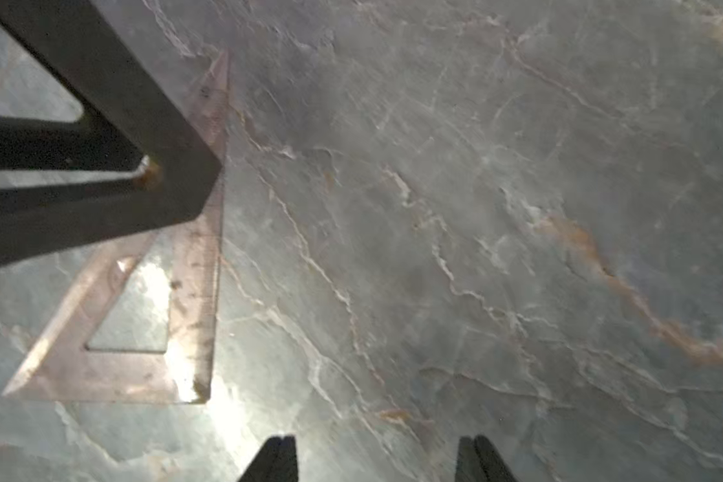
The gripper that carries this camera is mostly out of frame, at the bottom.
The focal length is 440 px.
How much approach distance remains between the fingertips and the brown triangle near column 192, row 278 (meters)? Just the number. 0.067
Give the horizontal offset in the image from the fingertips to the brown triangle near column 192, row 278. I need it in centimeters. left: 6.4
